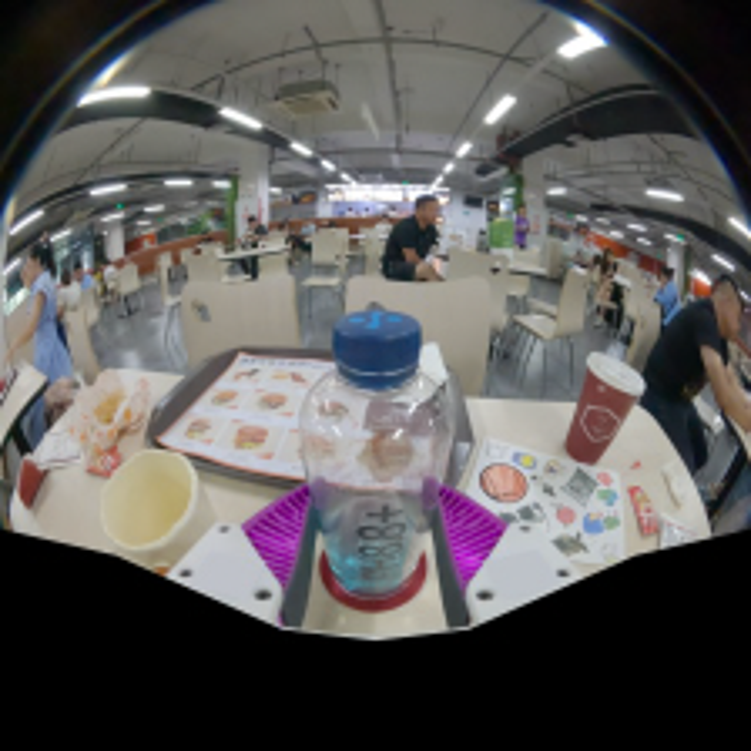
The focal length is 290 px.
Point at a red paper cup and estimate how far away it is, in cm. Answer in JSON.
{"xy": [605, 407], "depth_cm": 25.5}
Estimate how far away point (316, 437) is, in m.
0.09
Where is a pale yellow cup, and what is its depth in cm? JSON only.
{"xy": [145, 504], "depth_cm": 16.1}
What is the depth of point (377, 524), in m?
0.10
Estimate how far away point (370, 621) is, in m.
0.16
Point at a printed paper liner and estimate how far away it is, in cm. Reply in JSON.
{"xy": [253, 414], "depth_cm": 37.2}
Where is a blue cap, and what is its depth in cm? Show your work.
Pixel: (377, 343)
Edges: (333, 350), (417, 350)
Span in pixels = 417 - 333 = 84 px
Physical span: about 2.5 cm
Depth = focal length * physical span / span in pixels = 290 * 2.5 / 84 = 8.6 cm
